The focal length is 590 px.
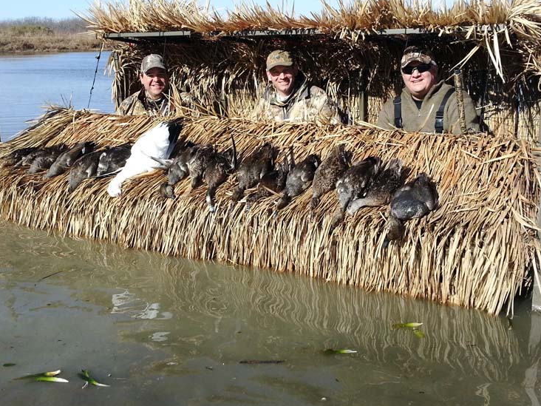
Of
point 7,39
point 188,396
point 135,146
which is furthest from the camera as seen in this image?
point 7,39

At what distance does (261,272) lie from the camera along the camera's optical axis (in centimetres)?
557

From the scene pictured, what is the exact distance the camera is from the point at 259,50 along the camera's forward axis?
7.48m

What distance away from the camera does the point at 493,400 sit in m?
3.68

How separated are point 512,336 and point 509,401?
0.87 meters

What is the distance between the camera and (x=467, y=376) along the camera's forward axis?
393 centimetres

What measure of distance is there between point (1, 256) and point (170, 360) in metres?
2.86

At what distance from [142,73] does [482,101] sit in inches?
170

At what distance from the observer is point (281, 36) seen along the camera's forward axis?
649cm

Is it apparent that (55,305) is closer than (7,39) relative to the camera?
Yes

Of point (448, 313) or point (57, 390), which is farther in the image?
point (448, 313)

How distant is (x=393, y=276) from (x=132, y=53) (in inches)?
196

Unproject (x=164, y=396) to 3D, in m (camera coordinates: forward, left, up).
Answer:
(3.69, 0.66, -1.20)

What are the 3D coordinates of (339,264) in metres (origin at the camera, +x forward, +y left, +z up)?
(5.18, -0.60, -0.53)

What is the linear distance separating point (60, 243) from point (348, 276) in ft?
10.4

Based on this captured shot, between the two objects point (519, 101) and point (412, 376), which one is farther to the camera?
point (519, 101)

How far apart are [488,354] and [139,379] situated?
2.41m

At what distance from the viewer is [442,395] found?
3.72 meters

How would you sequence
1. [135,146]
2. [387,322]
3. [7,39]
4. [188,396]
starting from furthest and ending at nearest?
1. [7,39]
2. [135,146]
3. [387,322]
4. [188,396]

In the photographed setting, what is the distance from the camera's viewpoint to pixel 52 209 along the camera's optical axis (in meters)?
6.54

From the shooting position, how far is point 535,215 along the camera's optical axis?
467 centimetres

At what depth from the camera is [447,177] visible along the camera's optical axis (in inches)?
203

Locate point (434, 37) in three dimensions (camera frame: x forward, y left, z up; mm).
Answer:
(5934, -1665, 1685)
